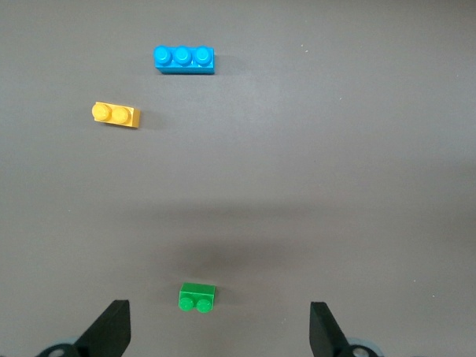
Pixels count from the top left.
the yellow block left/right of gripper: left
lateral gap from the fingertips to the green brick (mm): 70 left
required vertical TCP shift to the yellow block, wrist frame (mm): 155 up
